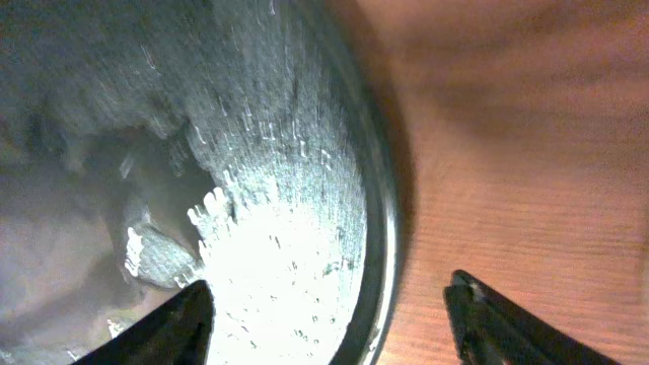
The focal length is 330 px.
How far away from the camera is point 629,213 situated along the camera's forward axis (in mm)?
149

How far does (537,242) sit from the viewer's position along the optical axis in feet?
0.519

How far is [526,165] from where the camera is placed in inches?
5.98

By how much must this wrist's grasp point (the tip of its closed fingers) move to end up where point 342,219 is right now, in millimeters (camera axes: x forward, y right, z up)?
(76, 11, 15)

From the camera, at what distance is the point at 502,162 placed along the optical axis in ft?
0.503

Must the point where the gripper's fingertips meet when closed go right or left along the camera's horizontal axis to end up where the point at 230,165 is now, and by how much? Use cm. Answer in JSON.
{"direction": "left", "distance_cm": 4.8}

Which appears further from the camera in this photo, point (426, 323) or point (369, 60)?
point (426, 323)

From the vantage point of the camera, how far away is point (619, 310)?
0.522 feet

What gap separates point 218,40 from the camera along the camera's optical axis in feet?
0.527

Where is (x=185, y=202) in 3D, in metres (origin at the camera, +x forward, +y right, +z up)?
(0.182, -0.076, -0.012)

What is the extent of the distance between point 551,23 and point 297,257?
16.0cm

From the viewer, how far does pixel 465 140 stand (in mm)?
154

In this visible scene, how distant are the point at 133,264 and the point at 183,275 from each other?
0.031m

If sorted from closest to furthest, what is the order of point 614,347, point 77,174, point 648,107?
point 648,107
point 614,347
point 77,174

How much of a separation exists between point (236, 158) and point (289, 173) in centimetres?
2.9

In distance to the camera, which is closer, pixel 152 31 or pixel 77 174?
pixel 152 31

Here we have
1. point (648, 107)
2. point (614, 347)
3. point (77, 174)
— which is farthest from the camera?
point (77, 174)

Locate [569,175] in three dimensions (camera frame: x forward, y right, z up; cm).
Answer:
(15.0, 11.4, 0.2)

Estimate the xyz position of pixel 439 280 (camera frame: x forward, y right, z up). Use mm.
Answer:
(170, 61, -51)

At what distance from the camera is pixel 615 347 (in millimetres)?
163

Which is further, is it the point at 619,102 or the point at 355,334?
the point at 355,334

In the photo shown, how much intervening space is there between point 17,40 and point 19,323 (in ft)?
0.584

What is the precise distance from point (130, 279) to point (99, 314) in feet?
0.114

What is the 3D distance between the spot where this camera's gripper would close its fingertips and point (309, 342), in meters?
0.109

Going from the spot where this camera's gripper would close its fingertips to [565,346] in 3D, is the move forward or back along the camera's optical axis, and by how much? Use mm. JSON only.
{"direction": "back", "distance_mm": 38}

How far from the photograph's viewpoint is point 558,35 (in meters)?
0.141

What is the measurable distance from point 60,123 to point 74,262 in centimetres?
8.3
